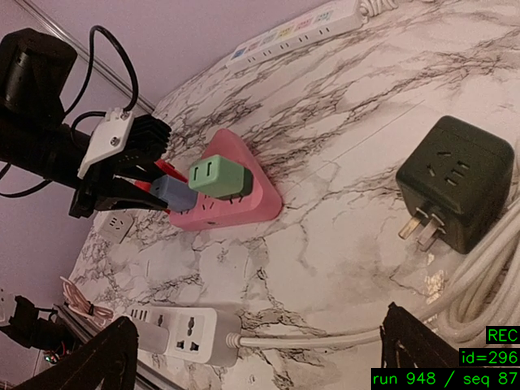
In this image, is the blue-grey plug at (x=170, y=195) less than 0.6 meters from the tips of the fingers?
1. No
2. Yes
2.
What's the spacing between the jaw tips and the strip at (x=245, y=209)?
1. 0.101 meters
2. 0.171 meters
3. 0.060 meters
2.
